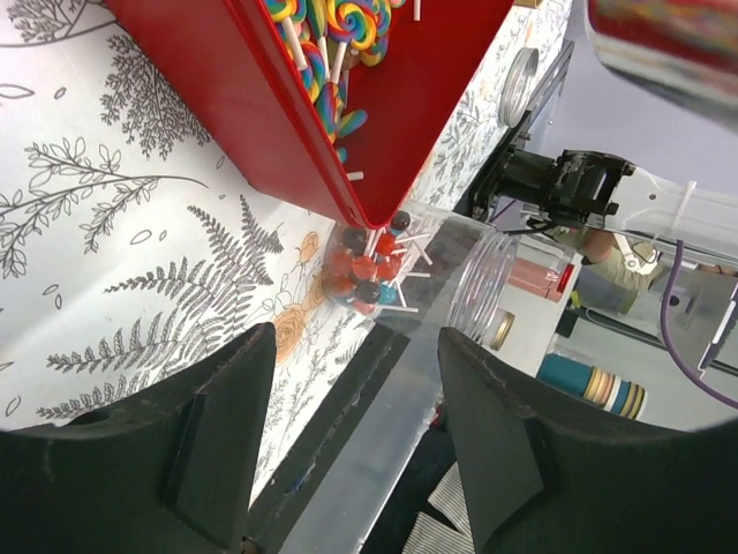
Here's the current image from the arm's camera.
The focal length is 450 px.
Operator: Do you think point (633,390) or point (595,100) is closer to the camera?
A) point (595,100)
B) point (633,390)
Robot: A
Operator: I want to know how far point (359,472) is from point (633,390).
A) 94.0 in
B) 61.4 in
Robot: A
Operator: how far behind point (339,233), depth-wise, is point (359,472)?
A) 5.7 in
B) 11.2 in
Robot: B
